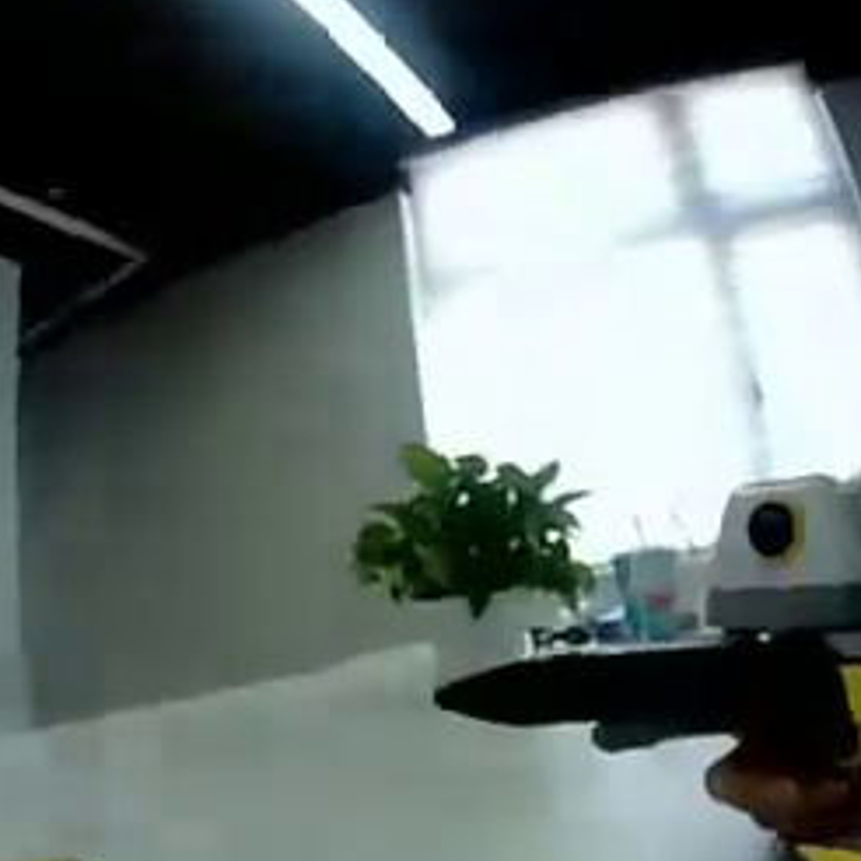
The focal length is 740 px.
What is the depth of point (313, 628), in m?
2.879
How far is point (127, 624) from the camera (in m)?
3.327
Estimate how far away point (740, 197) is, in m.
2.253
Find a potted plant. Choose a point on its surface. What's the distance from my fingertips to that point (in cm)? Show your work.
Where the fingertips would meet: at (404, 817), depth ≈ 12.4 cm
Potted plant: at (474, 547), depth ≈ 102.8 cm
Forward = object depth - fingertip depth = 102.8 - 12.4 = 90.4 cm
Right of the fingertips ≈ 7.9 cm
Down from the fingertips ≈ -2.8 cm
Total distance = √(forward² + right² + down²) = √(90.4² + 7.9² + (-2.8)²) = 90.8 cm
